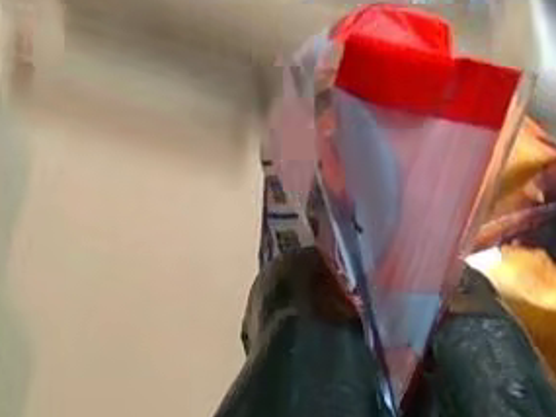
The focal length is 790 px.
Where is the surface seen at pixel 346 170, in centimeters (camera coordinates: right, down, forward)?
(0.6, -0.4, 7.4)

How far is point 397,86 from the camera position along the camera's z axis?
0.073 metres

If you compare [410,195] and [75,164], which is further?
[75,164]

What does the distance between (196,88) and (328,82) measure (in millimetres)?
481

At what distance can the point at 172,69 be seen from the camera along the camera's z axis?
0.546 metres

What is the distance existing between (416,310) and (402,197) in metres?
0.011

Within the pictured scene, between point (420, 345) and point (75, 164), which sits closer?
point (420, 345)

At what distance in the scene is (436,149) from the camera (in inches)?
2.89

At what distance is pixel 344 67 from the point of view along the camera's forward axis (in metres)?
0.074

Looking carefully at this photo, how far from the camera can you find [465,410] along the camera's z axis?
0.064 m

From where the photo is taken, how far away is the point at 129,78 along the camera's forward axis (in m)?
0.564

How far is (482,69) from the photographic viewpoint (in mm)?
72

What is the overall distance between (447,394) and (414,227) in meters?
0.016

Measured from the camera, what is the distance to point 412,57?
7.3 centimetres

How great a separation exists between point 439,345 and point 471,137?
0.064 feet

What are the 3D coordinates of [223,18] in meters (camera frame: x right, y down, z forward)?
(-0.035, -0.124, 0.515)

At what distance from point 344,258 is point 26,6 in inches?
21.50

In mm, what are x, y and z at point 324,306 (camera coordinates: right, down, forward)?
(4, 9, 71)

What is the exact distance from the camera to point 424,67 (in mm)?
72
